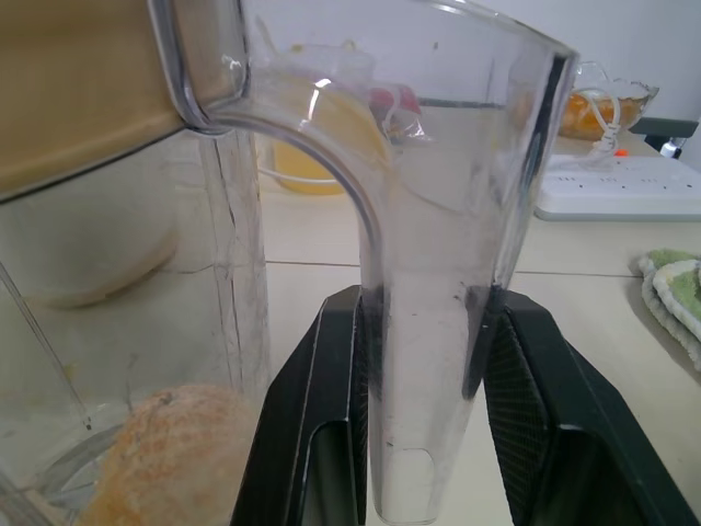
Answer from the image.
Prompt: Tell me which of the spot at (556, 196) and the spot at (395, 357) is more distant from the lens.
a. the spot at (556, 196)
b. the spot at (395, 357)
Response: a

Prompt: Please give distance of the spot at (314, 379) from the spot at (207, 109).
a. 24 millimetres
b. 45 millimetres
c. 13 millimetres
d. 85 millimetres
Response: b

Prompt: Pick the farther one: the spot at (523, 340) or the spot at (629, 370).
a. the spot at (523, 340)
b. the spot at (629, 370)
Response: b

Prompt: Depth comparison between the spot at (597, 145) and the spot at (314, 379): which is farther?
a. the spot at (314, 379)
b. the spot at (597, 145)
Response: b

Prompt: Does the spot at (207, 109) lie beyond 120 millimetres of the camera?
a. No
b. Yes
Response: a

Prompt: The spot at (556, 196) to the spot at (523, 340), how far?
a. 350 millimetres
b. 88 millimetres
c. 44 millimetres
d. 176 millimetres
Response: a

